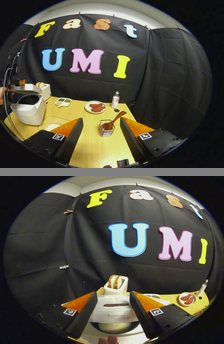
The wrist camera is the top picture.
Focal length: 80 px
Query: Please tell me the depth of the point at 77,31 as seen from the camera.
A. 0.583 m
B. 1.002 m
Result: A
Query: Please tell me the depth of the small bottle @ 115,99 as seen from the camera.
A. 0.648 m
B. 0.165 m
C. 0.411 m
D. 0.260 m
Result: A
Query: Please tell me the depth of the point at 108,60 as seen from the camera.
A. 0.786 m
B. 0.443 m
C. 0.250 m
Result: A
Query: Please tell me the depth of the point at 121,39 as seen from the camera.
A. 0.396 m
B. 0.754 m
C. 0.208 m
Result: B
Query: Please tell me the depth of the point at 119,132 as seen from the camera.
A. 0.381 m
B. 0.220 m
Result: A
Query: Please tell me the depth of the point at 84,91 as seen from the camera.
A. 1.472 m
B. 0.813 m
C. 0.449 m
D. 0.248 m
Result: B
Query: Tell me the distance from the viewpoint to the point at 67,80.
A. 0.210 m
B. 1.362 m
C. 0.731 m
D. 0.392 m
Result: C
